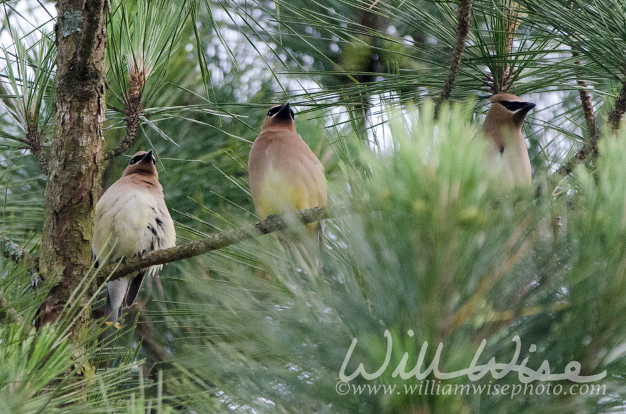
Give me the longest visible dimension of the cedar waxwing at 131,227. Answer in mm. A ruler laid along the cedar waxwing at 131,227 would read about 167 mm.
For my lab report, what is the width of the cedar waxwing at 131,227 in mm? The width across the cedar waxwing at 131,227 works out to 78 mm.
